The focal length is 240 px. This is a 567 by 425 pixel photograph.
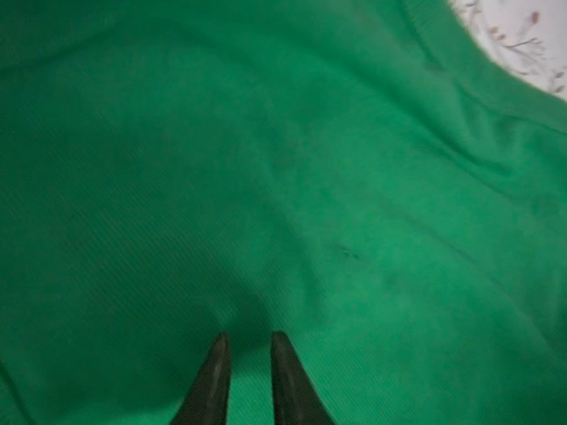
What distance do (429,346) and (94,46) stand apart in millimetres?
192

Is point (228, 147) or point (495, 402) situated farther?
point (495, 402)

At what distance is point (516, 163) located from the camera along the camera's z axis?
0.475 feet

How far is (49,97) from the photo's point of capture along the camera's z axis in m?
0.078

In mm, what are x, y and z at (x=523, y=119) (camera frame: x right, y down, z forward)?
(134, -49, 152)

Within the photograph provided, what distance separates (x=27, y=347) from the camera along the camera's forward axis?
0.242 ft

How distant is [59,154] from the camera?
0.259 feet

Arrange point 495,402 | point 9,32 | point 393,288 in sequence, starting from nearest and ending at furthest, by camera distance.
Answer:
point 9,32 → point 393,288 → point 495,402

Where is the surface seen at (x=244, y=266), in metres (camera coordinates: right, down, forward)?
(-0.017, 0.021, 0.097)

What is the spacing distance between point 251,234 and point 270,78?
0.063 m

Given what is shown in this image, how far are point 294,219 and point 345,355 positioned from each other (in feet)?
0.202

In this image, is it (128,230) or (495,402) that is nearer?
(128,230)

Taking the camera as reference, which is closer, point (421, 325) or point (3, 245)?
point (3, 245)

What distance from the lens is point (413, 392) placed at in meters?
0.122

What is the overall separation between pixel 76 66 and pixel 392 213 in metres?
0.144

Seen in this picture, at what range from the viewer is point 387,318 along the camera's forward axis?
0.389 ft

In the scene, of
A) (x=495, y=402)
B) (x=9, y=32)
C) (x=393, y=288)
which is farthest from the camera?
(x=495, y=402)

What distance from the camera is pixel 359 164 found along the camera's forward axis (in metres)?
0.114

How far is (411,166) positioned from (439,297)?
63 millimetres

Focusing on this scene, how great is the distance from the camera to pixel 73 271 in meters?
0.080

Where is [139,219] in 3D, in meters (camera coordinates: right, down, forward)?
(-0.056, 0.002, 0.087)

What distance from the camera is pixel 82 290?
0.264 feet

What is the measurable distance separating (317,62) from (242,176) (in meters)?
0.058
